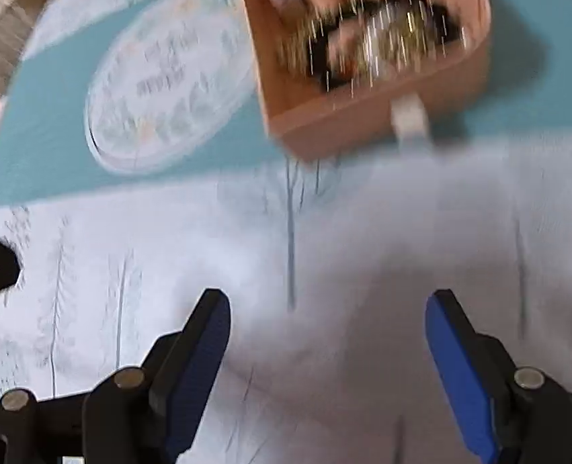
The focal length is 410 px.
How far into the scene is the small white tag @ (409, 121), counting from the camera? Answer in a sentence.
That's 19 cm.

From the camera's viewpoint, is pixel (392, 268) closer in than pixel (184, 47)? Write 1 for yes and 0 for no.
1

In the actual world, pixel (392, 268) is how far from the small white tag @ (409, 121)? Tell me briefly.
Somewhere around 7 cm.

